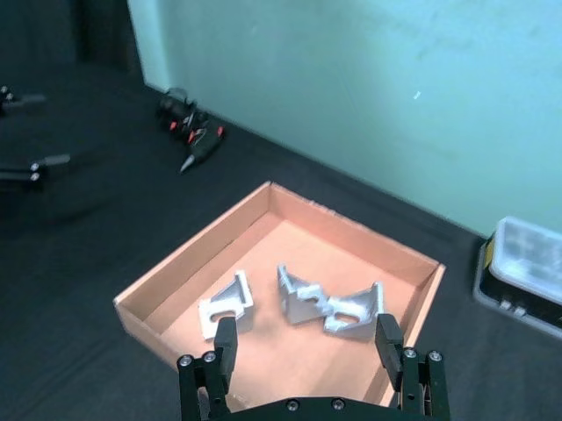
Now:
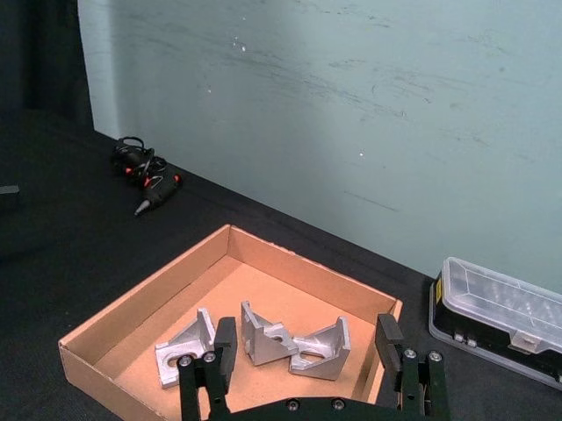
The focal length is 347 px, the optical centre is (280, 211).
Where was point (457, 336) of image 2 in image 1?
[504, 302]
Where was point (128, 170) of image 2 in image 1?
[173, 125]
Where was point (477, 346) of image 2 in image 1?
[525, 315]
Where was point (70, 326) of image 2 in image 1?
[125, 282]
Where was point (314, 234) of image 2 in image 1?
[359, 189]
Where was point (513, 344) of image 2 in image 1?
out of view
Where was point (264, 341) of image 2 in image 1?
[298, 304]
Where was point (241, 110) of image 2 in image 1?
[288, 50]
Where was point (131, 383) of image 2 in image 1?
[178, 335]
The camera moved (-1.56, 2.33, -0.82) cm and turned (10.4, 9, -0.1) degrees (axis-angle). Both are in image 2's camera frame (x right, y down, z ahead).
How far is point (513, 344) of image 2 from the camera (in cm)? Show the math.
Match in image 1: out of view, so can't triangulate
Depth ≈ 32.2 cm
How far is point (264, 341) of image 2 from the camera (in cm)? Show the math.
Match in image 1: (298, 304)
Lens distortion: small
Corrected for the turn = (298, 304) rotated by (-10.4, -9, 0.1) degrees = (242, 376)
Parallax in y = 376 - 341 = 35 px
Pixels from centre = 376 - 211 = 165 px
Depth = (focal length * move down - pixels from centre * move ahead) / parallax = (347 * 2.33 - 165 * (-0.82)) / 35 = (808.51 - (-135.3)) / 35 = 943.81 / 35 = 27.0 cm
